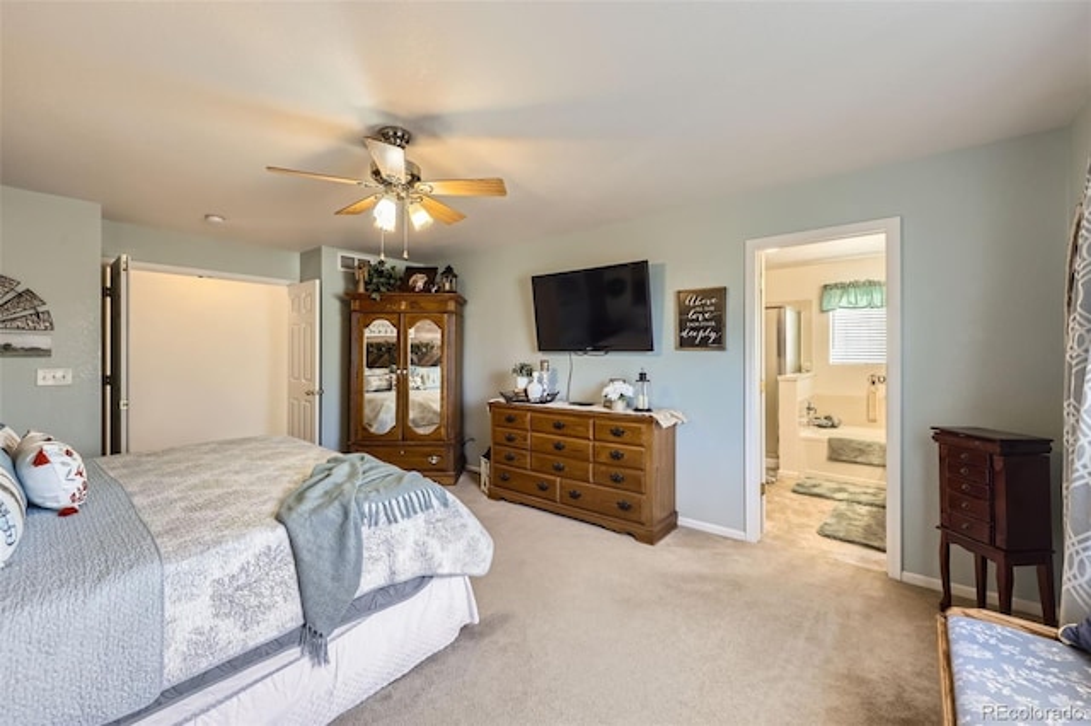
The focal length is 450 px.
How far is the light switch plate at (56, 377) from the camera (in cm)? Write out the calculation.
Endpoints: (36, 377), (72, 377)
Actual span ≈ 23.5 cm
Apparent span = 72 − 36 = 36 px
Depth = focal length × actual span ÷ apparent span = 450 × 23.5 ÷ 36 = 293.8 cm
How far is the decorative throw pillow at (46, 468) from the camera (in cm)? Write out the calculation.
Endpoints: (48, 434), (48, 510)
Actual span ≈ 26.3 cm
Apparent span = 510 − 434 = 76 px
Depth = focal length × actual span ÷ apparent span = 450 × 26.3 ÷ 76 = 155.7 cm
